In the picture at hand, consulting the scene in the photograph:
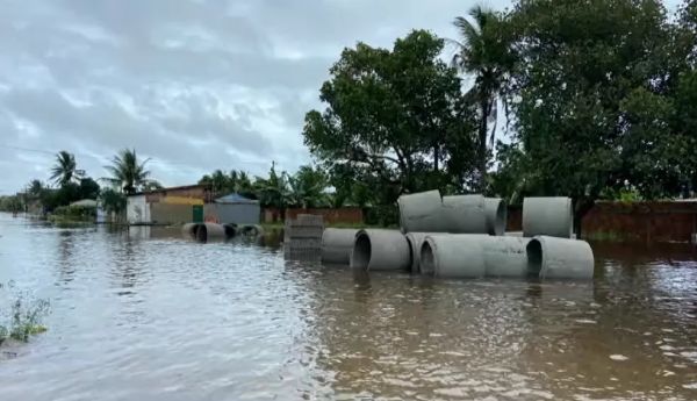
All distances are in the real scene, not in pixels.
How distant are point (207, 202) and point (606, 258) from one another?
36.6 m

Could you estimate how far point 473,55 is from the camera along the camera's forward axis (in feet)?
97.1

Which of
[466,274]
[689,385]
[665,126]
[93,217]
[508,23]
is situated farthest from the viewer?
[93,217]

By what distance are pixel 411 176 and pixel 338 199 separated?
13.0 meters

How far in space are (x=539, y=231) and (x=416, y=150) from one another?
16529 mm

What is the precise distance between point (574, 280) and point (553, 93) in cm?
1134

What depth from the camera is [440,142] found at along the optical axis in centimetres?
3167

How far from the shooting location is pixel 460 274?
13.4m

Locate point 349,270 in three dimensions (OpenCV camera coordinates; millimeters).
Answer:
(14, 1647, 15203)

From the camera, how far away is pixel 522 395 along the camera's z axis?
520 cm

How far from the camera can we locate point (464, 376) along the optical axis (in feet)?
19.0

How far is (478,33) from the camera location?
29.9m

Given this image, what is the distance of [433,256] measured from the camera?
13641mm

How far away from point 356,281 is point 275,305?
132 inches

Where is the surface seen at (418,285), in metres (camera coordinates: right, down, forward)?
(1.35, 1.63, 12.39)

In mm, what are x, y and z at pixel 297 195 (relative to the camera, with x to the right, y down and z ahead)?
(-3611, -332, 45969)

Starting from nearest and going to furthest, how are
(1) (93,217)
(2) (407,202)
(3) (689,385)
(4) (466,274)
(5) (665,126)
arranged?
(3) (689,385) → (4) (466,274) → (2) (407,202) → (5) (665,126) → (1) (93,217)

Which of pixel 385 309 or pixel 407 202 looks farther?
pixel 407 202

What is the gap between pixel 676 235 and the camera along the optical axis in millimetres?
28047

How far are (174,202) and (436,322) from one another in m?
44.1

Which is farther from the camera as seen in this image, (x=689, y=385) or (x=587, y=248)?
(x=587, y=248)

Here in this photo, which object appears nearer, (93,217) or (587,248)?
(587,248)

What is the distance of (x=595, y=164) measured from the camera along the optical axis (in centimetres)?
2081
